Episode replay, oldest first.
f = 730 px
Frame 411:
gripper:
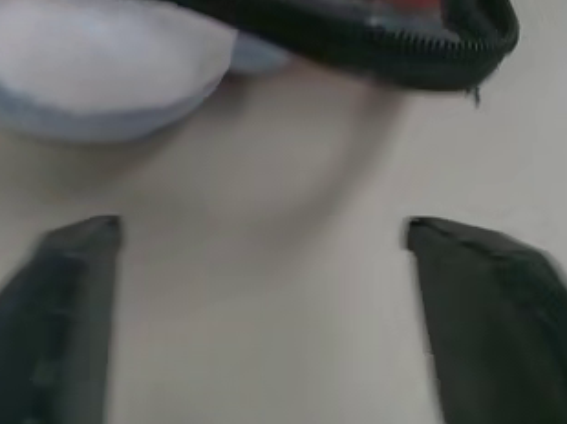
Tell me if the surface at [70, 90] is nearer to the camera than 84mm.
Nope.
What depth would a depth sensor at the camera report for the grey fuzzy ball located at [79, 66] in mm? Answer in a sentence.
As far as I can tell, the grey fuzzy ball located at [79, 66] is 156mm from the camera.
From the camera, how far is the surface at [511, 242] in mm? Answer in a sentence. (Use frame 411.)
The surface at [511, 242] lies at roughly 91mm from the camera.
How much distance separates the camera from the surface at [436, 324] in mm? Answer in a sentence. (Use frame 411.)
From where the picture was taken, the surface at [436, 324] is about 99mm away.
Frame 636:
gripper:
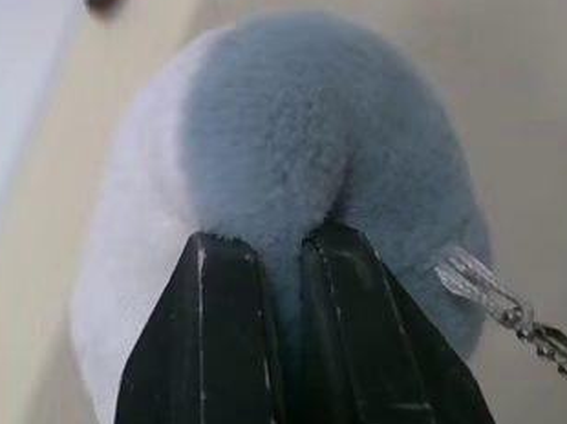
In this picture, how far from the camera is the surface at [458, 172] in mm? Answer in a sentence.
The surface at [458, 172] is at a depth of 107mm.
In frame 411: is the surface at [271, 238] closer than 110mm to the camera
Nope.
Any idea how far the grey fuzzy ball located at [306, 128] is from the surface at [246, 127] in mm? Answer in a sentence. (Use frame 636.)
The grey fuzzy ball located at [306, 128] and the surface at [246, 127] are 8mm apart.
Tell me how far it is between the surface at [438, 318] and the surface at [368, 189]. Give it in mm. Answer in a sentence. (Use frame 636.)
Taking depth into account, the surface at [438, 318] and the surface at [368, 189] are 20mm apart.
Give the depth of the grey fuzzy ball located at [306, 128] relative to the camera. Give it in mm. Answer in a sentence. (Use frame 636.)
The camera's distance to the grey fuzzy ball located at [306, 128] comes out to 92mm.
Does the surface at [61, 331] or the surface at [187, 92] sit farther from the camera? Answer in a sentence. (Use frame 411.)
Between the surface at [61, 331] and the surface at [187, 92], the greater distance from the camera belongs to the surface at [187, 92].
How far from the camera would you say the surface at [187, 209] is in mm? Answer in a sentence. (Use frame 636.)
Along the camera's viewing axis, the surface at [187, 209] is 91mm out.
